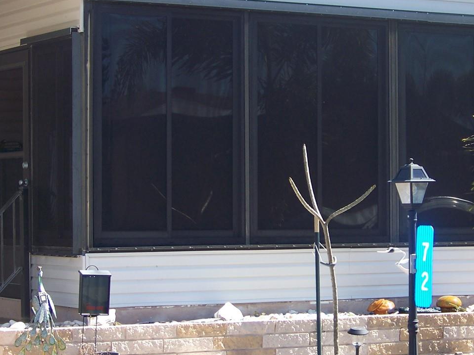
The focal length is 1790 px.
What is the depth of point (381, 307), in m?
14.032
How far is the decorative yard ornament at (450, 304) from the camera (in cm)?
1440.0
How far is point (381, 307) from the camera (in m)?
14.032
